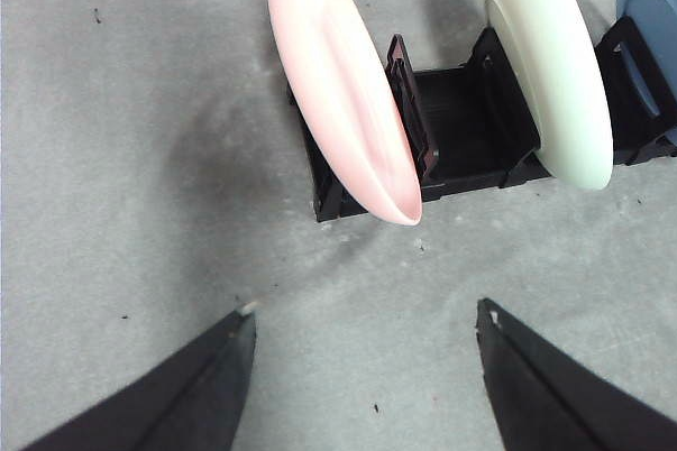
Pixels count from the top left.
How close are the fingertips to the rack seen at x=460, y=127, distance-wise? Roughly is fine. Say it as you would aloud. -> Three hundred forty-five millimetres
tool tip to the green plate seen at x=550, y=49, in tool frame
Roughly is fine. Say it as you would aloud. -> Right by one hundred three millimetres, up by forty-six millimetres, forward by one hundred ninety-seven millimetres
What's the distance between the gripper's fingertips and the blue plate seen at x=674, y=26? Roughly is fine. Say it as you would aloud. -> Three hundred seventy-five millimetres
